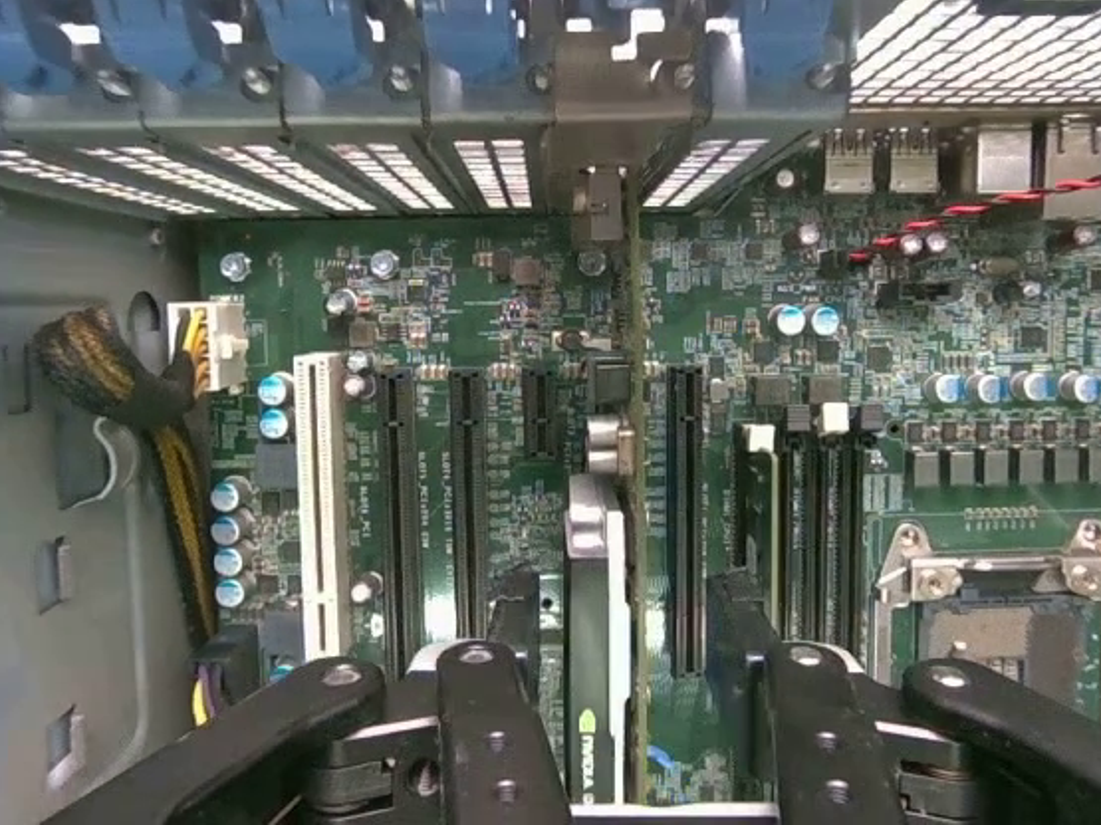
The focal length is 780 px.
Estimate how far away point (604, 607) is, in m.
0.152
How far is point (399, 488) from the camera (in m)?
0.222
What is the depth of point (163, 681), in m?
0.208
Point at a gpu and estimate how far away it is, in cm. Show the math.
Position in the image: (596, 667)
Edges: (566, 638), (630, 637)
Apparent size = √((630 - 566)² + (638 - 637)²) = 64 px
Actual size ≈ 1.2 cm
Depth = focal length × actual size / apparent size = 780 × 1.2 / 64 = 14.6 cm
